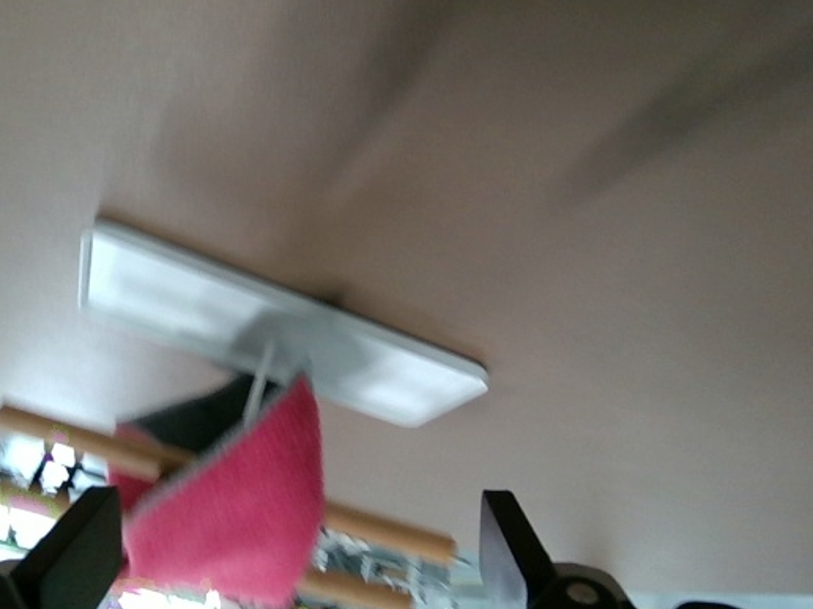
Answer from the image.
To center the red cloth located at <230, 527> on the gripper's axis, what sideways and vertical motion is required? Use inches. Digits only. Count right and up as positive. [-1.6, -2.6]
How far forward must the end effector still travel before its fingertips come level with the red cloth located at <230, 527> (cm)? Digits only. 10.8
